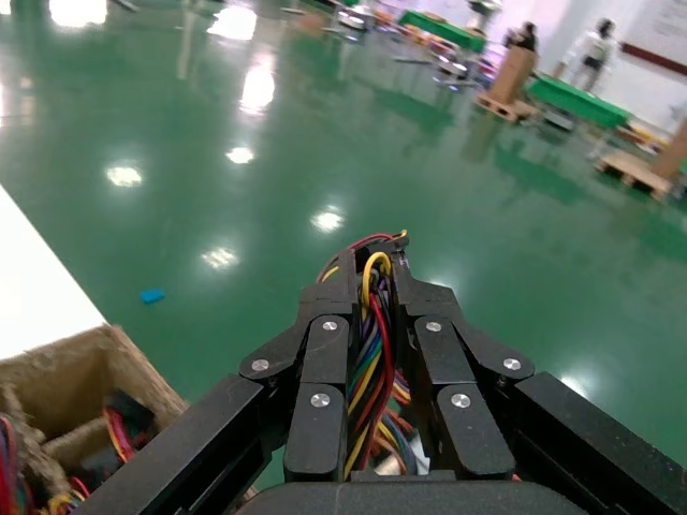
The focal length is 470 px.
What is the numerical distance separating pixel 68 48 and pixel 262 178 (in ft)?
6.213

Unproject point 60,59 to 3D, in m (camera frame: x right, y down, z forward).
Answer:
(-1.928, -1.351, 3.171)

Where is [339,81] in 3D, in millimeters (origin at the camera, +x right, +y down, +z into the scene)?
(-41, -1882, 4999)

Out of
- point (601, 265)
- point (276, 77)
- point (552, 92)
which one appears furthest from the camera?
point (552, 92)

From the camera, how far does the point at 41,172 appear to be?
2.155 m

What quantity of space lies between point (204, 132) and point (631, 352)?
2875 millimetres

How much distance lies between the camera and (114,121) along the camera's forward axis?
8.968 ft

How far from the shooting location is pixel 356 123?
13.475 feet

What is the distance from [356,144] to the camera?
3.711 metres

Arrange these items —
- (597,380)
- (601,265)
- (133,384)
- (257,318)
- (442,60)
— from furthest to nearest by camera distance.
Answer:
1. (442,60)
2. (601,265)
3. (597,380)
4. (257,318)
5. (133,384)

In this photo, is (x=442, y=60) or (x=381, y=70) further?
(x=442, y=60)

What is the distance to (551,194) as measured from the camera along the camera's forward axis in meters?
4.311

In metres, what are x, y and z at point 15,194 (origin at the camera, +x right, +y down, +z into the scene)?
(-1.398, -0.268, 1.979)

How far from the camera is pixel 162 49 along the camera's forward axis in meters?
3.961

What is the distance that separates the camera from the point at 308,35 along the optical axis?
20.499ft

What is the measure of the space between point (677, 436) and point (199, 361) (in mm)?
2177

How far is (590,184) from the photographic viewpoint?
16.378 feet

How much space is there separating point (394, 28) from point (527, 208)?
5.459 metres

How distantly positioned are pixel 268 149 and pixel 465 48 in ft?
17.972

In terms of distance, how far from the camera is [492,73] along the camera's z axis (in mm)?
7232

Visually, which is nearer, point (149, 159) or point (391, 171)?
point (149, 159)

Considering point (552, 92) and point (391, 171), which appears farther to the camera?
point (552, 92)

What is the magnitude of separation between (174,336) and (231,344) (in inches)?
8.01
